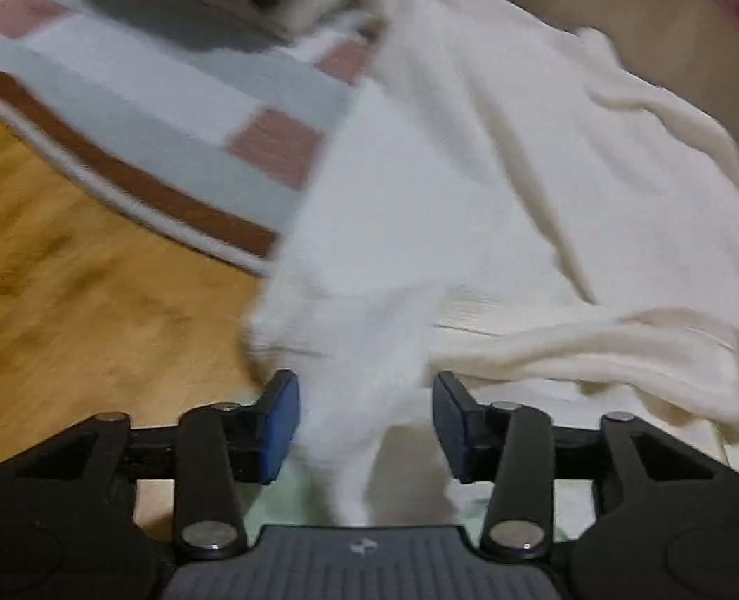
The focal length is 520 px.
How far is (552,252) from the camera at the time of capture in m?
0.32

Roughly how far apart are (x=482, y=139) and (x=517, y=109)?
5.6 cm

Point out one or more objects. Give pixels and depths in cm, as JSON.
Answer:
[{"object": "cream garment", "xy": [530, 193], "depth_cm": 33.8}, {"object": "checked rug", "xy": [129, 109], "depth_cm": 25.2}]

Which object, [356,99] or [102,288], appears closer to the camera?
[102,288]

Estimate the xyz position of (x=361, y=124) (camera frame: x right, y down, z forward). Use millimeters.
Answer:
(-5, -109, 314)

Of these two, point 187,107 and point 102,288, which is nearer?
point 102,288

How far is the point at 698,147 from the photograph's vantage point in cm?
48.7

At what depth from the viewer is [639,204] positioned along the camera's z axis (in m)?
0.37

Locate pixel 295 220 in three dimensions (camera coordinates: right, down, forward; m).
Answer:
(-0.037, -0.040, 0.255)

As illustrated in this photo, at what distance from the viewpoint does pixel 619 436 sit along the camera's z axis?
86 mm

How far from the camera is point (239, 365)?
0.688ft

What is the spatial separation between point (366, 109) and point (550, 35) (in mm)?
342

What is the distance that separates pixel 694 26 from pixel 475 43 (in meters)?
0.38

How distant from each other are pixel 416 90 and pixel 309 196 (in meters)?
0.14

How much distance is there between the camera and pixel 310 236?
0.25 metres

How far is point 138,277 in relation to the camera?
211 millimetres

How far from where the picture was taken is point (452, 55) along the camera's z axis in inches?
14.56

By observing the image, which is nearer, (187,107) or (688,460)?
(688,460)
